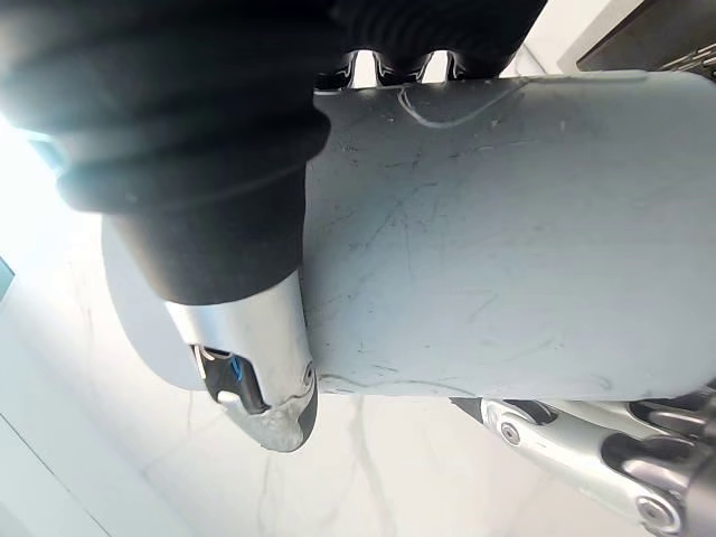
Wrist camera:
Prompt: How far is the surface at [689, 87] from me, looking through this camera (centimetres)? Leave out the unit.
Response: 7.6

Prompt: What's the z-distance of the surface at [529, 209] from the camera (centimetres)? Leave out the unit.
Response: 7.5

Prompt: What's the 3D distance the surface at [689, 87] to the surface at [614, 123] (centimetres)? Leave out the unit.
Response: 2.2

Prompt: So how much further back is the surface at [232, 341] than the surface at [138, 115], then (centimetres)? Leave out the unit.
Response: 2.4

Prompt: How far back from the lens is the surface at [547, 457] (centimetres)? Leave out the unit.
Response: 9.8

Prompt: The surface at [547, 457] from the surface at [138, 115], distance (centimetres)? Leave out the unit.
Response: 12.4

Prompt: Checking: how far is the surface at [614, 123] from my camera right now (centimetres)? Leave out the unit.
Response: 7.4

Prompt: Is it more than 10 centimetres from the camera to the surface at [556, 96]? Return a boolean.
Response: false

